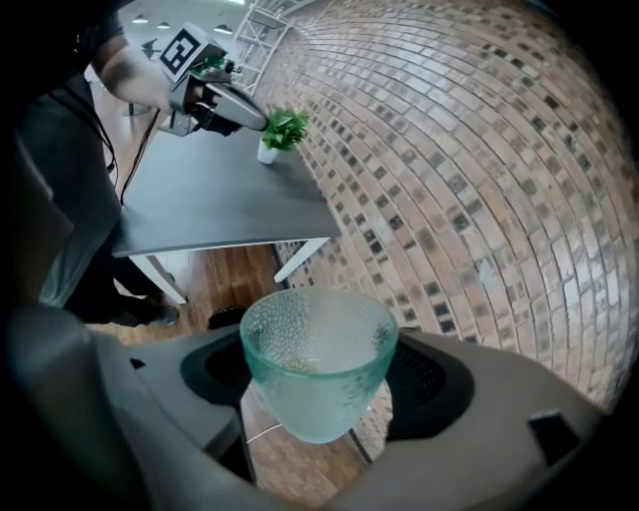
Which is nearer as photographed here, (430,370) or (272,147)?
(430,370)

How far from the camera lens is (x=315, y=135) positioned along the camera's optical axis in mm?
745

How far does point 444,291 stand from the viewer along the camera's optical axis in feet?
1.29

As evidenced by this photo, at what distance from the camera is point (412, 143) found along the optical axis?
40.1 cm

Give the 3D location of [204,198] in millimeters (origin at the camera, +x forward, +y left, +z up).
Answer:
(391, 365, 168)

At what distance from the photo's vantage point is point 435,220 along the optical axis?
398mm

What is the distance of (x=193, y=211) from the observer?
0.35m

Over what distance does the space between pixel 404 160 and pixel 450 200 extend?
0.21m

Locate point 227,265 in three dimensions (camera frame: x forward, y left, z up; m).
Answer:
(1.030, 0.702, -0.111)

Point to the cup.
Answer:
(318, 369)

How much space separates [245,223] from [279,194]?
0.718 feet

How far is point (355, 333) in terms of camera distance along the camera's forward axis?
9.1 centimetres

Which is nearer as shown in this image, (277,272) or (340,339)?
(340,339)

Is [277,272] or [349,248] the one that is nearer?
[349,248]

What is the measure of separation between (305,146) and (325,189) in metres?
0.37

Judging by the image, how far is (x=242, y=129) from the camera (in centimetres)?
68.6

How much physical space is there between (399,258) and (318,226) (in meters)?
0.35

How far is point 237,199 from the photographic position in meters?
0.46
